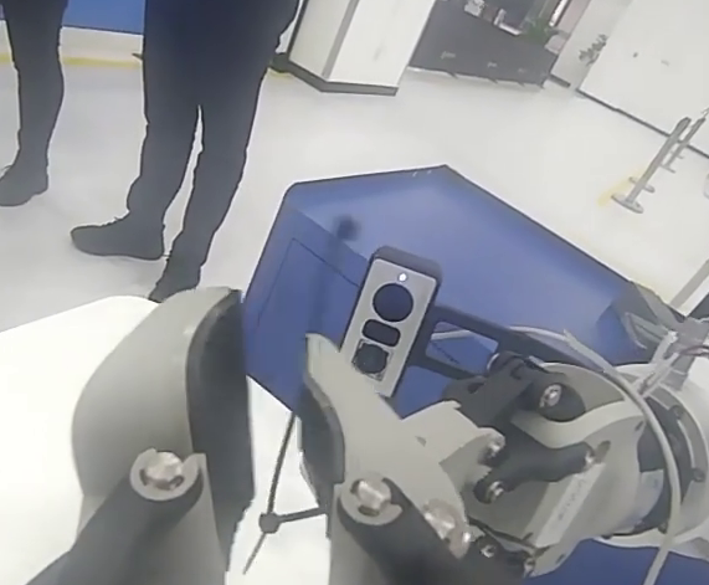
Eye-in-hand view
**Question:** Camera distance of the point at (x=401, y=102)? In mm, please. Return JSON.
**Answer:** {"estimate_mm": 5167}

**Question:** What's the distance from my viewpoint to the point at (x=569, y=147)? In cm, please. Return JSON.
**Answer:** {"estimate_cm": 577.5}

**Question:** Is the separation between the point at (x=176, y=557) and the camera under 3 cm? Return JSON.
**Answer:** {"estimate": false}

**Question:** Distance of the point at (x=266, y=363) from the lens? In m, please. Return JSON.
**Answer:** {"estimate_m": 0.695}

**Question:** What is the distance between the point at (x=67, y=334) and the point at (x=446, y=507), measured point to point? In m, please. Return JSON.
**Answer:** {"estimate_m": 0.535}

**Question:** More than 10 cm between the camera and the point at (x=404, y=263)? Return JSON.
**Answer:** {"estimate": true}

